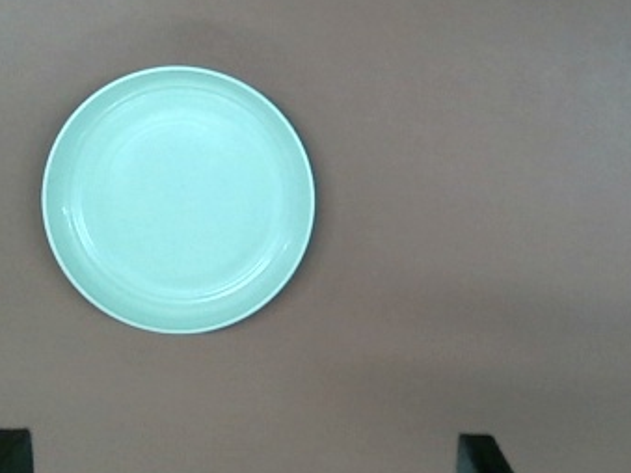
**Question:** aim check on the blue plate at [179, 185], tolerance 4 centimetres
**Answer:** no

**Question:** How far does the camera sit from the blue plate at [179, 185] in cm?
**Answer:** 54.9

